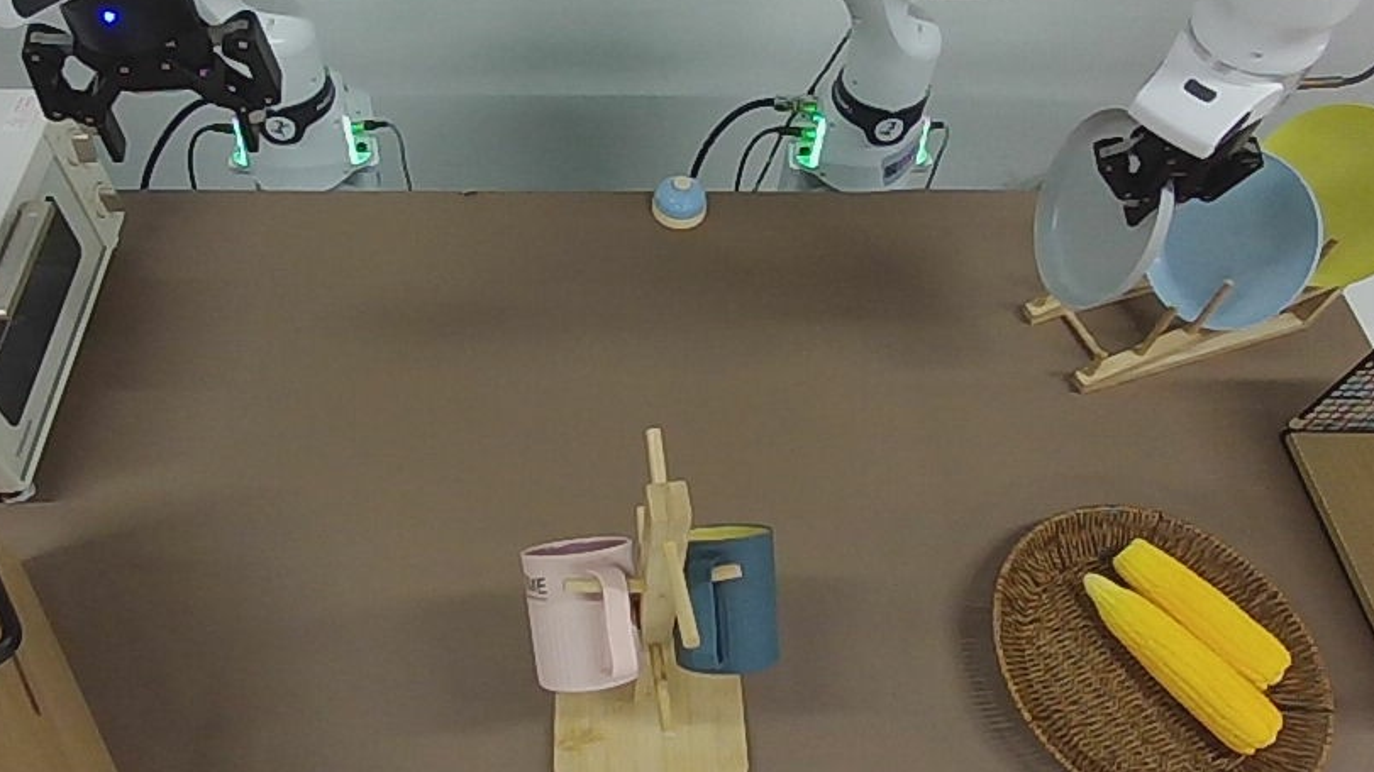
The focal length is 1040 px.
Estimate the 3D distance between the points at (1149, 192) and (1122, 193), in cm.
2.1
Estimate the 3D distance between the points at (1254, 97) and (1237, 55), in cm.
3.4
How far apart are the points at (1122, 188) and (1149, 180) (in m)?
0.021
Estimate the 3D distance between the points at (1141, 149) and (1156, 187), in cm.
4.7
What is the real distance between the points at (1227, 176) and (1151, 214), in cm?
7.3
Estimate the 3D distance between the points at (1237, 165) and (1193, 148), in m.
0.155
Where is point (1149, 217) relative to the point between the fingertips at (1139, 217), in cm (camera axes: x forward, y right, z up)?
-1.1, 0.3, -0.2
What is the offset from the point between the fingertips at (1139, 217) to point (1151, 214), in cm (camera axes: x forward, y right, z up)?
-1.1, 0.5, 0.1
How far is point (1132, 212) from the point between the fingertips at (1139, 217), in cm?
2.4
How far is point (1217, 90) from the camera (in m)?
0.729
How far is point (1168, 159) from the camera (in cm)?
83.7
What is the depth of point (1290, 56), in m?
0.701
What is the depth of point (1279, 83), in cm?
72.1
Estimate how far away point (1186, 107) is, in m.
0.732
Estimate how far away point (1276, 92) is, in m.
0.727
